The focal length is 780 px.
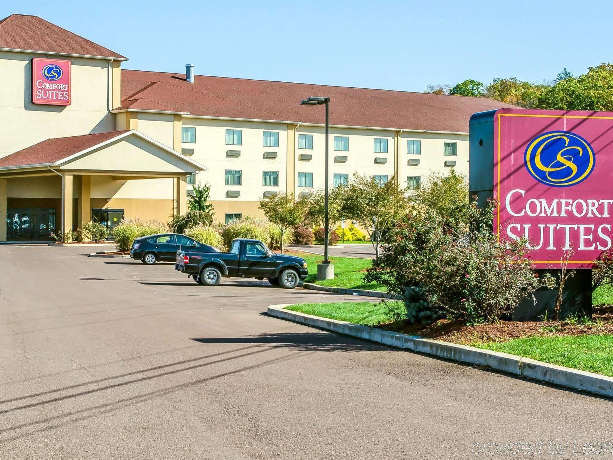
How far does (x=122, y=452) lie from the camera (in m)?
6.48

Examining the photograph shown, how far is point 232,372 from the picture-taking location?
1005cm

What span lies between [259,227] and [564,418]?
3523cm

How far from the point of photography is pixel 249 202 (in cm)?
6326

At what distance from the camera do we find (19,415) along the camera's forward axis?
7.67 meters

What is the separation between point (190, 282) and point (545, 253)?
1686 centimetres

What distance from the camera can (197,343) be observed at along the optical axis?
12.5 meters

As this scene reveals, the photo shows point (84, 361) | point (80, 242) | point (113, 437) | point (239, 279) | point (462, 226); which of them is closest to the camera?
point (113, 437)

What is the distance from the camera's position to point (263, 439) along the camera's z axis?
688 centimetres

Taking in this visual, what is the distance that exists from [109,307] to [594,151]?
1115 centimetres

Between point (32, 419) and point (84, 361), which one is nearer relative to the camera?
point (32, 419)

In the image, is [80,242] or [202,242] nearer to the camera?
[202,242]

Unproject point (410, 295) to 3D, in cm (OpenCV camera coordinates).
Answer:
(171, 108, 1276)

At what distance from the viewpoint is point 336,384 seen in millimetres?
9320

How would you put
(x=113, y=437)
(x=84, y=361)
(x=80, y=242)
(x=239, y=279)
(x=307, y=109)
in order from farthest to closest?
(x=307, y=109) → (x=80, y=242) → (x=239, y=279) → (x=84, y=361) → (x=113, y=437)

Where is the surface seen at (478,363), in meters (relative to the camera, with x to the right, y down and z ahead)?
(2.33, 1.81, 10.54)

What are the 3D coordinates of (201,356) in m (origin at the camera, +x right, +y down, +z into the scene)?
(-1.52, 1.83, 11.25)

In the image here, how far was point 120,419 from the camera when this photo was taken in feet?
24.8

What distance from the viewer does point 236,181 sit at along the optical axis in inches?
2464

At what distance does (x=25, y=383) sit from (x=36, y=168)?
43.4m

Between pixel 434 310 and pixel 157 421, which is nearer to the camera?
pixel 157 421

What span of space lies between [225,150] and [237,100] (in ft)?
20.0

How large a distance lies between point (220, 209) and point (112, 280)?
116ft
